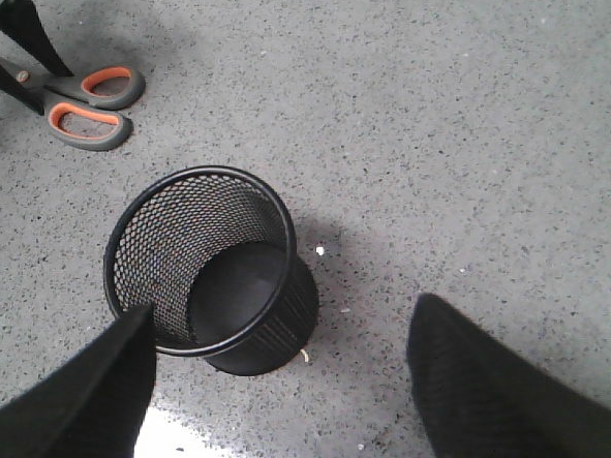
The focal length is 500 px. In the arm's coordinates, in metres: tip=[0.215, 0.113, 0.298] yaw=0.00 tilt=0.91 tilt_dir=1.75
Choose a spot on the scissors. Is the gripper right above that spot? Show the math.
Scissors: pixel (65, 96)
Going straight down, the gripper lands at: (361, 424)
Gap right in the image: about -0.211 m
Gap up in the image: about 0.252 m
Image right, in the arm's axes = (cos(yaw), sin(yaw)) = (cos(0.00), sin(0.00)) = (1.000, 0.000)
Image up, in the arm's axes = (-sin(yaw), cos(yaw)) = (0.000, 1.000)
Move = gap right * image right + gap up * image up = -0.211 * (1.000, 0.000) + 0.252 * (0.000, 1.000) = (-0.211, 0.252) m
New position = tip + move = (0.215, 0.113) + (-0.211, 0.252) = (0.004, 0.365) m
Length of the move = sqrt((-0.211)^2 + 0.252^2) = 0.329 m
Lined up (within 0.02 m)? 0.329 >= 0.02, so no
